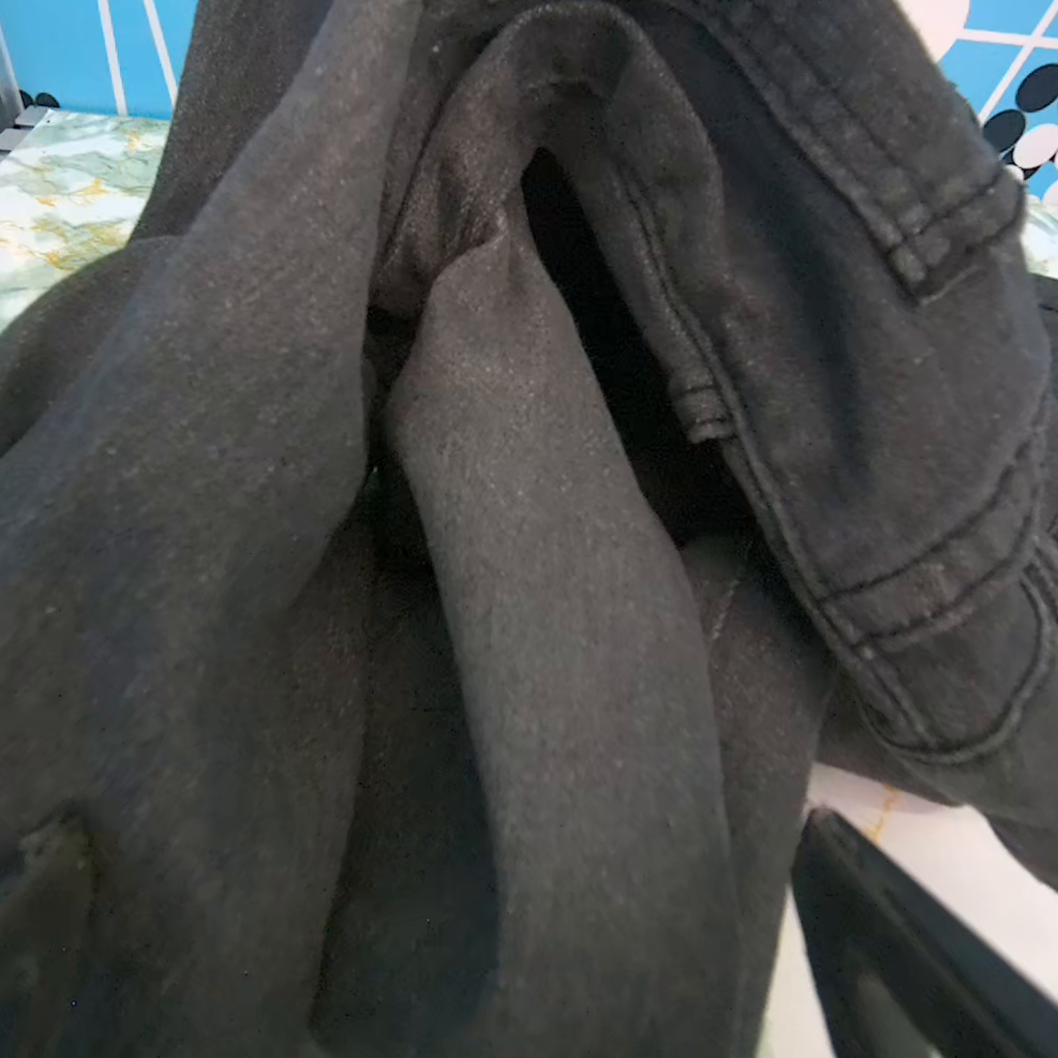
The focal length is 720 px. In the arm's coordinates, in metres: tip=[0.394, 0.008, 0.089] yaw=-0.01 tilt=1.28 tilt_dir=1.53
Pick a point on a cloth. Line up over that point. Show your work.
Cloth: at (538, 446)
Going straight down, the gripper lands at: (415, 909)
Error right in the picture ≈ 0.018 m
Error up in the picture ≈ 0.049 m
Picture right, in the arm's axes = (cos(yaw), sin(yaw)) = (cos(-0.01), sin(-0.01)) = (1.000, -0.010)
Picture up, in the arm's axes = (-sin(yaw), cos(yaw)) = (0.010, 1.000)
Move = error right × picture right + error up × picture up = 0.018 × (1.000, -0.010) + 0.049 × (0.010, 1.000) = (0.018, 0.049) m
Target = tip + move = (0.394, 0.008) + (0.018, 0.049) = (0.412, 0.057) m
Length of the move = √(0.018² + 0.049²) = 0.052 m
Lined up before moving (within 0.02 m)? 0.052 ≥ 0.02, so no
